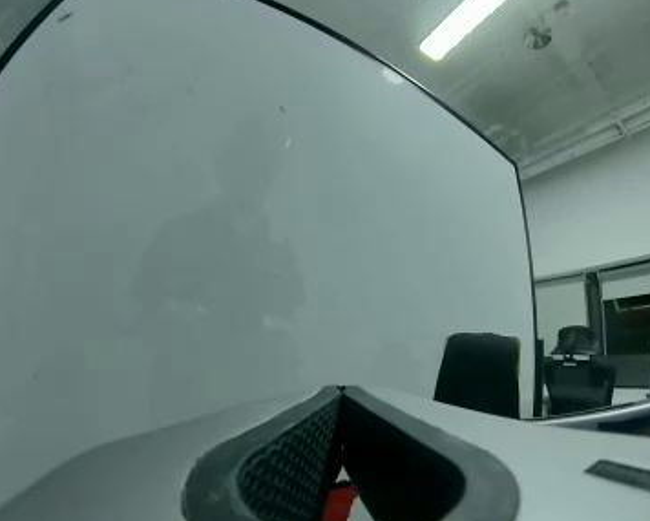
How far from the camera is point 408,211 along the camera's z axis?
1.329 ft

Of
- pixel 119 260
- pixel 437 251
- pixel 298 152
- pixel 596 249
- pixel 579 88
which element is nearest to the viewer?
pixel 119 260

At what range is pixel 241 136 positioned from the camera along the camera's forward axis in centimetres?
30.0

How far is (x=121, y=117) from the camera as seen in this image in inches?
9.54

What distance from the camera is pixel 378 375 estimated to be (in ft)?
1.132

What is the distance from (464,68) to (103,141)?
2902mm

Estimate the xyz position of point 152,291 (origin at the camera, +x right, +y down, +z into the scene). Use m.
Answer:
(-0.166, 0.031, 0.244)

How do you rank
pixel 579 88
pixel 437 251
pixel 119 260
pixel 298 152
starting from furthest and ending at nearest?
pixel 579 88
pixel 437 251
pixel 298 152
pixel 119 260

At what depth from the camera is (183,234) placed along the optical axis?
0.263m

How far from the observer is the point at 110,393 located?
0.214m

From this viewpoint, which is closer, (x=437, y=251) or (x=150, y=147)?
(x=150, y=147)

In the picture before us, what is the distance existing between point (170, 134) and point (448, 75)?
9.255 ft

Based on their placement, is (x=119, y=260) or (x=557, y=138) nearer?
(x=119, y=260)

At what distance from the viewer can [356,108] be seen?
0.384m

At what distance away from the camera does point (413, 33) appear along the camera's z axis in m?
1.855

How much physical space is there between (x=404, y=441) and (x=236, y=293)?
240 mm

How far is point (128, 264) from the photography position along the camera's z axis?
0.238 metres

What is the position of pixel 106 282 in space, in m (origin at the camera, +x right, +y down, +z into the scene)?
(-0.207, 0.023, 0.227)

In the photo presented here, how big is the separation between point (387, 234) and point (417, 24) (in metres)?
2.469

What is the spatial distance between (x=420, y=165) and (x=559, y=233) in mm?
3370

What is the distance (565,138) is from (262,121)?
12.006 feet

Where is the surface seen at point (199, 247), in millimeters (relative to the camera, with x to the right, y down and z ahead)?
(-127, -12, 269)

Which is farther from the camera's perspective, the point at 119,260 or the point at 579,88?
the point at 579,88
